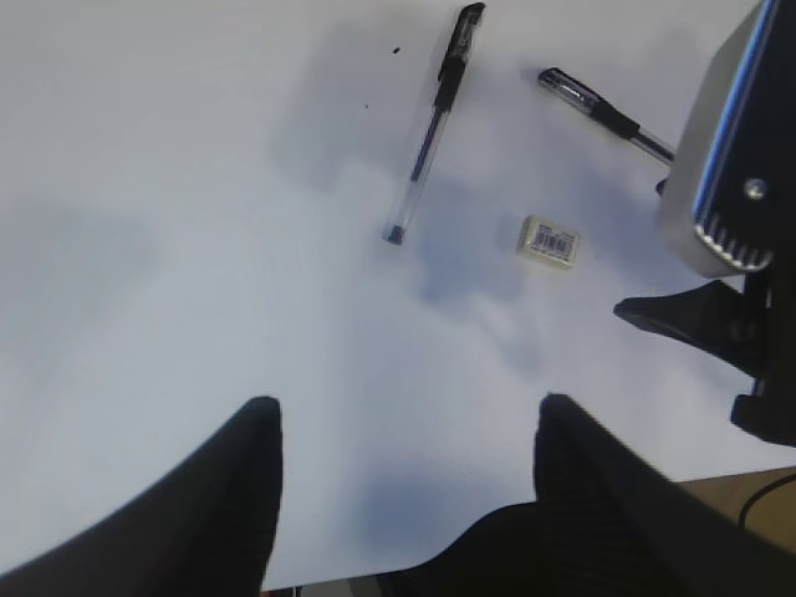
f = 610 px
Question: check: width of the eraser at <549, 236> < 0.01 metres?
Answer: no

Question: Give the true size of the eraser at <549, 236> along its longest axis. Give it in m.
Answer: 0.035

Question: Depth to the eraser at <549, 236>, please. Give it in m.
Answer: 0.351

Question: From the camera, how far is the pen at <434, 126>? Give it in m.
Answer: 0.349

